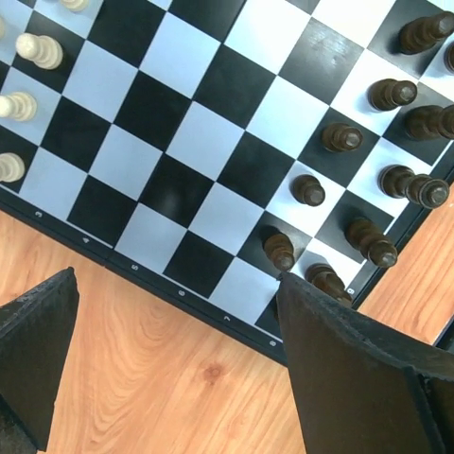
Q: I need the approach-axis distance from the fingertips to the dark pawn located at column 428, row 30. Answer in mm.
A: 104 mm.
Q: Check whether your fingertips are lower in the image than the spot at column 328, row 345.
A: No.
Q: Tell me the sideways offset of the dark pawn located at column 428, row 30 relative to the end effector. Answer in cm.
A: Right 11.2 cm.
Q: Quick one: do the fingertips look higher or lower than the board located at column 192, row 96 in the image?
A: Lower.
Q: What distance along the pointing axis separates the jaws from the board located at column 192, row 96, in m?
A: 0.110 m.
